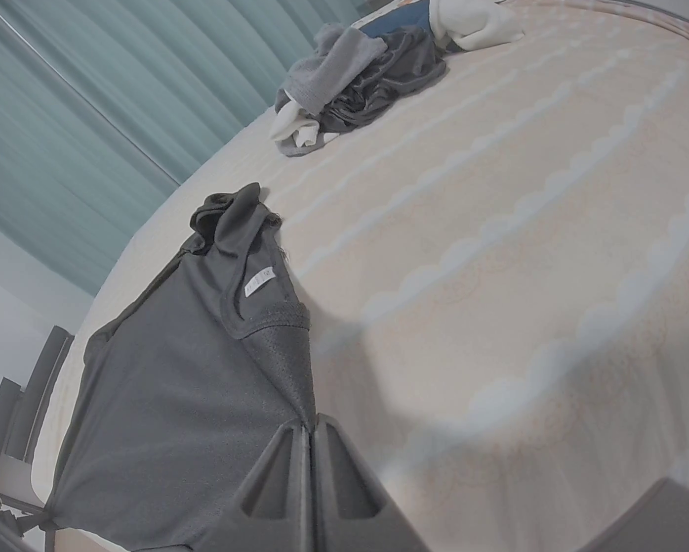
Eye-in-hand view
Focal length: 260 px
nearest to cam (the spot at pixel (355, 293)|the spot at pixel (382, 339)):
the spot at pixel (382, 339)
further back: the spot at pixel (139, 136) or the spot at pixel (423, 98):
the spot at pixel (139, 136)
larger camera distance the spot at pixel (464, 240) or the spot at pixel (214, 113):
the spot at pixel (214, 113)
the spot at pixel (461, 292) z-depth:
0.132 m
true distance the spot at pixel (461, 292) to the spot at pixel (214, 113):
1.686 m
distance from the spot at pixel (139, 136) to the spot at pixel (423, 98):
1.738 m
